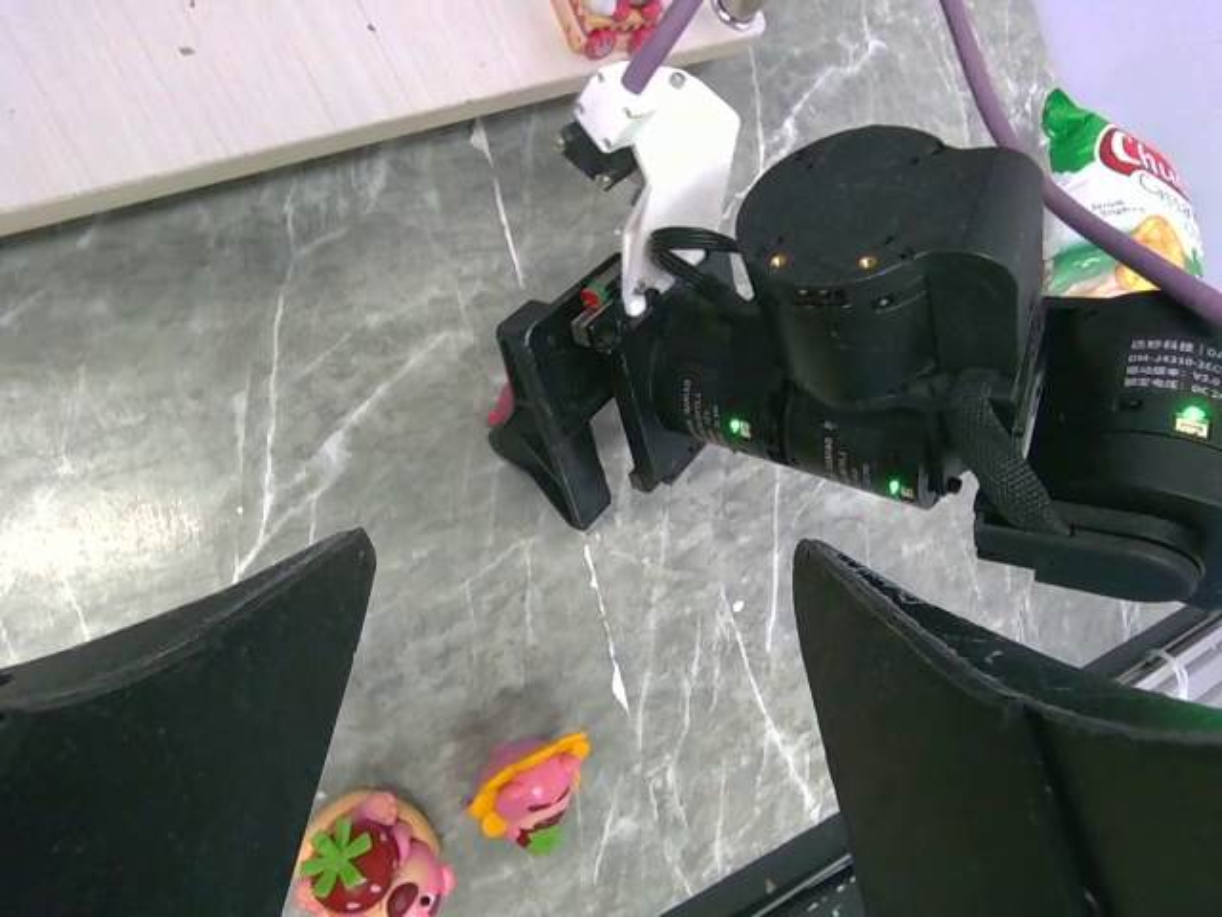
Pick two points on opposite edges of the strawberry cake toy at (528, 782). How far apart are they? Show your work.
Physical size ≈ 3.8 cm
Edge pixels: (485, 767), (572, 797)
Size in pixels = √((572 − 485)² + (797 − 767)²) = 92 px
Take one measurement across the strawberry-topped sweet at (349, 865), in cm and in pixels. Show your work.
Physical size ≈ 2.9 cm
Edge pixels: (316, 853), (391, 881)
Size in pixels = √((391 − 316)² + (881 − 853)²) = 80 px
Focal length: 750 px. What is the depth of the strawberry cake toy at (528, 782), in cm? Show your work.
Distance from the camera = focal length × physical size / size in pixels = 750 × 3.8 / 92 = 31.0 cm
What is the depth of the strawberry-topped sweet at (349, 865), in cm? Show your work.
Distance from the camera = focal length × physical size / size in pixels = 750 × 2.9 / 80 = 27.2 cm
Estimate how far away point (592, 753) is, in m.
0.374
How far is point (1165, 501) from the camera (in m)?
0.187
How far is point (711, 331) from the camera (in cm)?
27.0
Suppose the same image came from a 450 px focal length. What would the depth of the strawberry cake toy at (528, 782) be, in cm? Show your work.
Distance from the camera = focal length × physical size / size in pixels = 450 × 3.8 / 92 = 18.6 cm
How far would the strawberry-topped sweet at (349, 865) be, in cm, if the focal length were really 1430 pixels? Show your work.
Distance from the camera = focal length × physical size / size in pixels = 1430 × 2.9 / 80 = 51.8 cm
